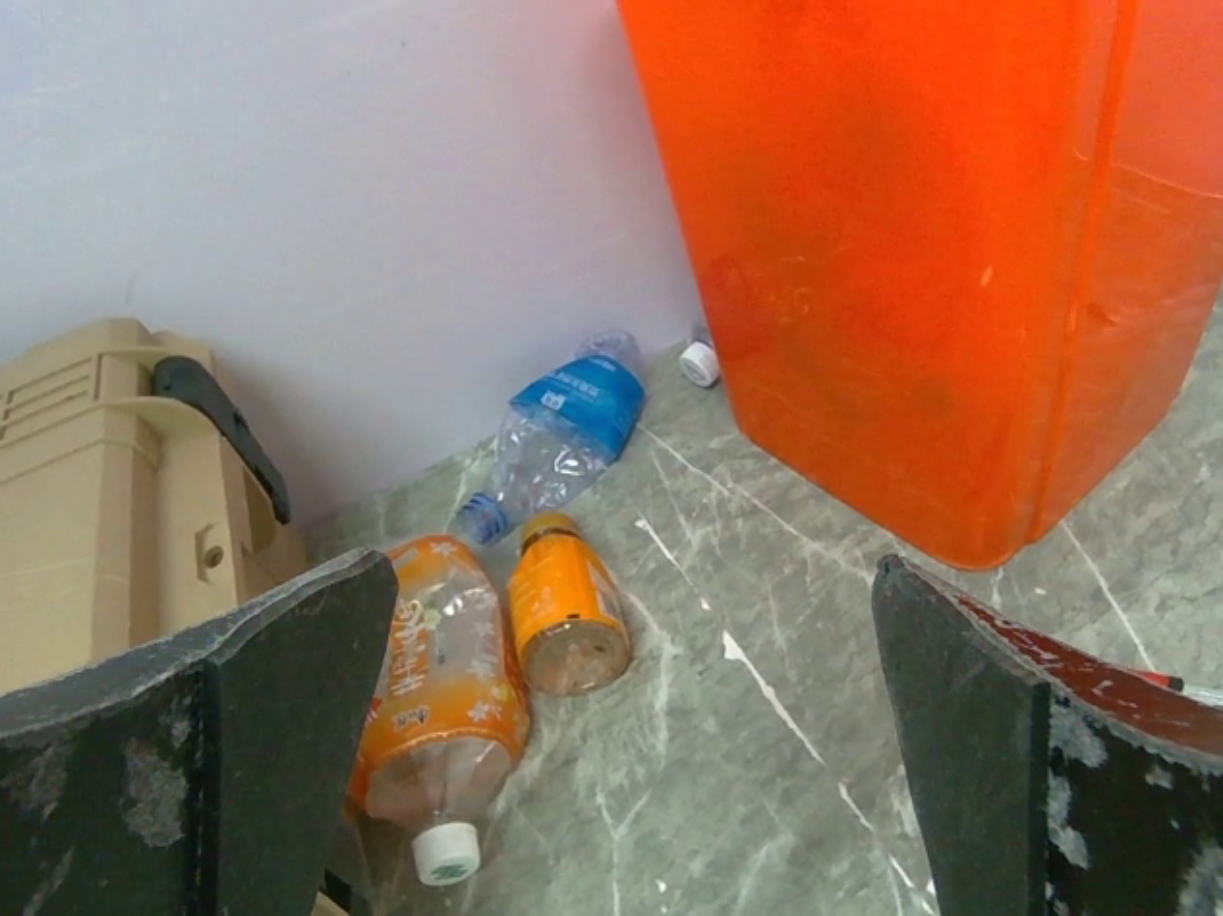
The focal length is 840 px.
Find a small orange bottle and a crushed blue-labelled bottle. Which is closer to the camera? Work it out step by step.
Small orange bottle: pixel (572, 642), depth ≈ 46.3 cm
Crushed blue-labelled bottle: pixel (572, 414), depth ≈ 61.4 cm
Depths: 46.3 < 61.4
Answer: small orange bottle
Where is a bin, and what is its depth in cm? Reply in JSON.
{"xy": [965, 172], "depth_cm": 31.3}
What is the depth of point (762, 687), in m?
0.470
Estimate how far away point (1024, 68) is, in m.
0.272
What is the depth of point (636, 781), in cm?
44.6
